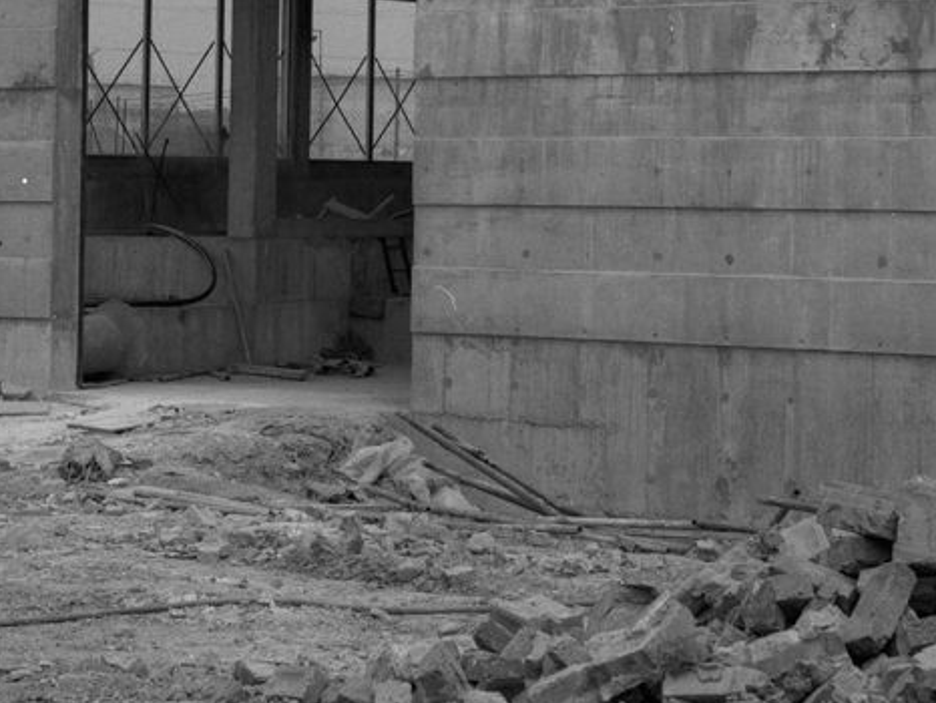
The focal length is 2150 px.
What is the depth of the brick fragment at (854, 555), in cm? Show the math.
Edge pixels: (825, 556), (891, 556)
Actual size ≈ 33.4 cm
Apparent size = 891 - 825 = 66 px
Depth = focal length · actual size / apparent size = 2150 · 33.4 / 66 = 1088.0 cm
